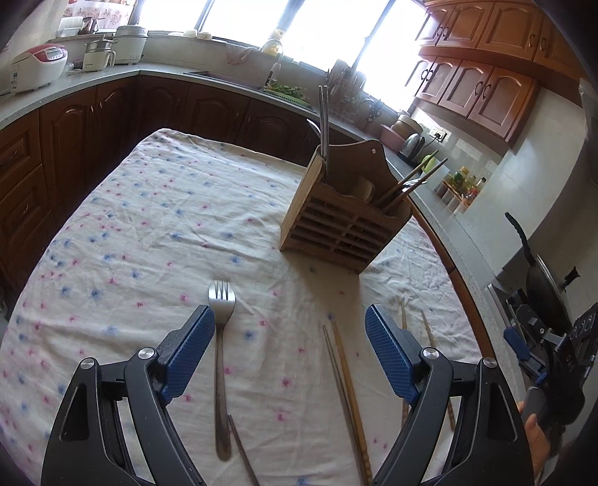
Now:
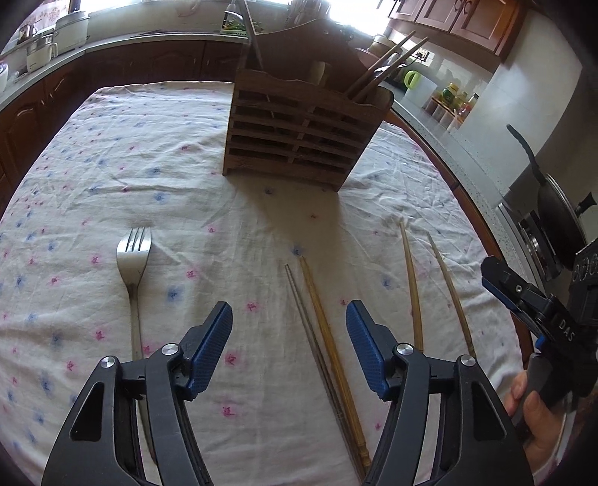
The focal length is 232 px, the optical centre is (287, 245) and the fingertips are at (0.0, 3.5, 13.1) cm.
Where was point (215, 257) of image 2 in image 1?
[277, 313]
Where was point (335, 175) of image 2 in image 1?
[360, 263]
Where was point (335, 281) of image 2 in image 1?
[353, 339]
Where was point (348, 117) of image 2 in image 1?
[378, 225]
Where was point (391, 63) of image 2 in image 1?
[416, 178]
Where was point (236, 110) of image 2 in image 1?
[305, 208]
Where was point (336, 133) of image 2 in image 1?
[368, 235]
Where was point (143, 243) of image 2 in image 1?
[229, 295]
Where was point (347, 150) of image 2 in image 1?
[372, 247]
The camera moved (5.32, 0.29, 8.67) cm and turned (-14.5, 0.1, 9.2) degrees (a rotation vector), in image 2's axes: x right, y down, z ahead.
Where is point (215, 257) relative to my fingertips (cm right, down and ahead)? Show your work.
In image 1: (277, 313)
Lens distortion: small
Without the rotation = (277, 313) rotated by (14.5, -0.1, -9.2) degrees = (283, 253)
Parallax in x = 283 − 215 = 68 px
Pixels from centre = 283 − 287 = -4 px
Depth = (focal length × move right − pixels from centre × move ahead) ÷ parallax = (232 × 5.32 − (-4) × 8.67) ÷ 68 = (1234.24 − (-34.68)) ÷ 68 = 1268.92 ÷ 68 = 18.7 cm
Right of the camera ≈ -6.1 cm
Down from the camera ≈ 1.0 cm
From the fingertips = (right, down, depth) − fingertips = (-6.1, 1.0, 18.7) − (0.0, 3.5, 13.1) = (-6.1, -2.5, 5.6) cm
Is that point where the fingertips would close? no
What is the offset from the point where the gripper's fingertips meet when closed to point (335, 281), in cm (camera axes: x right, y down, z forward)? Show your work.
In image 1: (353, 339)
Lens distortion: too large to triangulate
Depth ≈ 19.8 cm
Right of the camera = (x − centre x) × depth ÷ focal length = (335 − 287) × 19.8 ÷ 232 = 4.1 cm
Down from the camera = (y − centre y) × depth ÷ focal length = (281 − 245) × 19.8 ÷ 232 = 3.1 cm
From the fingertips = (right, down, depth) − fingertips = (4.1, 3.1, 19.8) − (0.0, 3.5, 13.1) = (4.1, -0.4, 6.7) cm
Is that point where the fingertips would close? no
